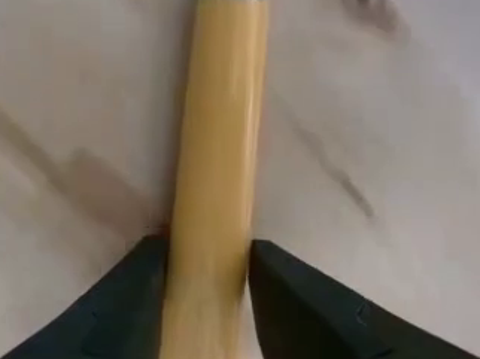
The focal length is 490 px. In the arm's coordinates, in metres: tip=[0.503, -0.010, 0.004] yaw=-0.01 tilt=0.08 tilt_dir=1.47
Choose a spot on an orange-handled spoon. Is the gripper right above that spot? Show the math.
Orange-handled spoon: pixel (216, 142)
Going straight down, the gripper lands at: (216, 264)
Error right in the picture ≈ -0.001 m
Error up in the picture ≈ 0.029 m
Picture right, in the arm's axes = (cos(yaw), sin(yaw)) = (cos(-0.01), sin(-0.01)) = (1.000, -0.010)
Picture up, in the arm's axes = (-sin(yaw), cos(yaw)) = (0.010, 1.000)
Move = error right × picture right + error up × picture up = -0.001 × (1.000, -0.010) + 0.029 × (0.010, 1.000) = (-0.001, 0.029) m
Target = tip + move = (0.503, -0.010) + (-0.001, 0.029) = (0.502, 0.019) m
Length of the move = √((-0.001)² + 0.029²) = 0.029 m
Lined up (within 0.02 m)? 0.029 ≥ 0.02, so no
